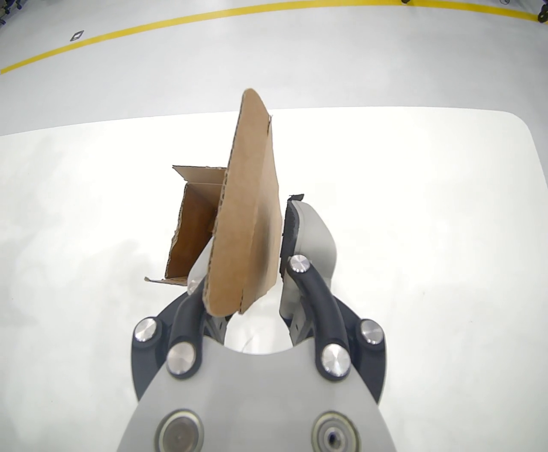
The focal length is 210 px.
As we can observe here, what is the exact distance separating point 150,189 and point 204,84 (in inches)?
45.45

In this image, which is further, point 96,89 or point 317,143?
point 96,89

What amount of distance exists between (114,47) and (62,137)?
68.28 inches

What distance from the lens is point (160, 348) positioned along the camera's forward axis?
0.208 feet

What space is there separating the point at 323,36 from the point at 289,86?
1.444 ft

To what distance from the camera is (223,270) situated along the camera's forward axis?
66 millimetres

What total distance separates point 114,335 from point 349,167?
1.120 feet

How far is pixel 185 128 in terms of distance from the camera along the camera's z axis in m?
0.289

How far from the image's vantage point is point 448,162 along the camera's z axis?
0.225m

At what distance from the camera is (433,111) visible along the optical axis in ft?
0.802

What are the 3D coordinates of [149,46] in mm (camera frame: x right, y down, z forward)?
(-821, -1195, 1329)

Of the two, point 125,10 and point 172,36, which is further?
point 125,10

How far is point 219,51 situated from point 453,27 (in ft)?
4.693

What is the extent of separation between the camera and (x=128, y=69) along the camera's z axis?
4.207 feet

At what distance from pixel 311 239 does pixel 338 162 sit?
185mm

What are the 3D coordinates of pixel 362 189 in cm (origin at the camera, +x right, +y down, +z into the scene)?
(11.0, -3.2, 23.2)

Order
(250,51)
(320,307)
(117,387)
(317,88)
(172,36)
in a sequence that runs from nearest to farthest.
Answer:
(320,307)
(117,387)
(317,88)
(250,51)
(172,36)

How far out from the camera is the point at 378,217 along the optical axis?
221 millimetres

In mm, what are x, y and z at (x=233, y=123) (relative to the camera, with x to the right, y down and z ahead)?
(-46, -130, 279)

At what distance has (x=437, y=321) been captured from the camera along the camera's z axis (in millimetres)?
186

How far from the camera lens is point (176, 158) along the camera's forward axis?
27.8 cm

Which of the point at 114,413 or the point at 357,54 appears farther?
the point at 357,54

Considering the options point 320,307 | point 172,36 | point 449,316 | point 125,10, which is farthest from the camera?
point 125,10
